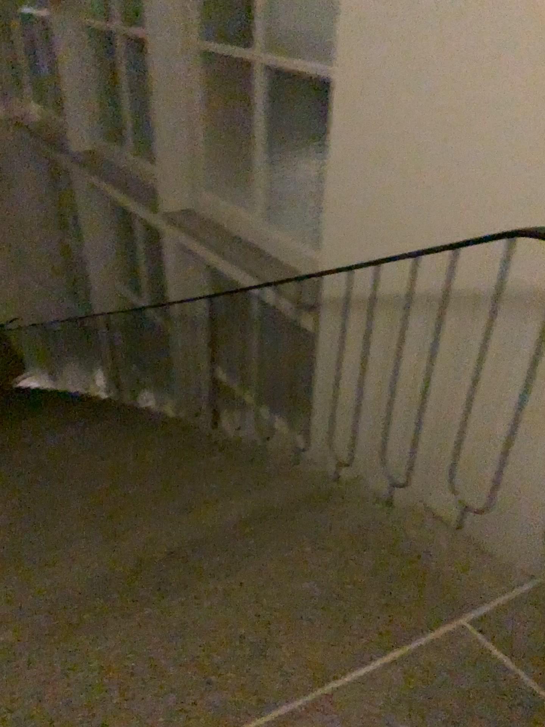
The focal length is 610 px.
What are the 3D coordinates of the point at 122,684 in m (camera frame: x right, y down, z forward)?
(-0.34, 0.74, 1.36)

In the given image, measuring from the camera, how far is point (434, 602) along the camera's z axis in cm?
156

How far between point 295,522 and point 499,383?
2.74ft

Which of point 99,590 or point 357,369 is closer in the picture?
point 99,590

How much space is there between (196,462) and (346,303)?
1068mm

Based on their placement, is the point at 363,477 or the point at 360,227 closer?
the point at 360,227

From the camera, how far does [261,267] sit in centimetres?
332

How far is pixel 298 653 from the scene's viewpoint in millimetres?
1425

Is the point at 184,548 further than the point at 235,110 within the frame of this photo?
No

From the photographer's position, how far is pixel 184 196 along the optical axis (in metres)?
3.83

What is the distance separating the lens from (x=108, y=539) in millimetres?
2131

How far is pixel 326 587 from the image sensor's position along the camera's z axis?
1586 millimetres

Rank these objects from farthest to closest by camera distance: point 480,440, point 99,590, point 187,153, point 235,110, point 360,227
point 187,153
point 235,110
point 360,227
point 480,440
point 99,590

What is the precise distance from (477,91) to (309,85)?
42.2 inches

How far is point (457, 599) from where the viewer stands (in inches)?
61.7

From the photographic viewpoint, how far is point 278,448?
9.02ft

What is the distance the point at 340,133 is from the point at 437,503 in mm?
1504

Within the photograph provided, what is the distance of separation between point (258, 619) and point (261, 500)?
2.45 feet

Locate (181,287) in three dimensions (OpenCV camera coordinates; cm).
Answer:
(-62, -47, 417)

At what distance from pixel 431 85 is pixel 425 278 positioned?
25.1 inches

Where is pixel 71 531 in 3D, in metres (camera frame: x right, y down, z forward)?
(-0.78, 0.68, 2.35)

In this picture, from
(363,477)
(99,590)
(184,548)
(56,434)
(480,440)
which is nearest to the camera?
(99,590)

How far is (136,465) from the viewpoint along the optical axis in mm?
3082
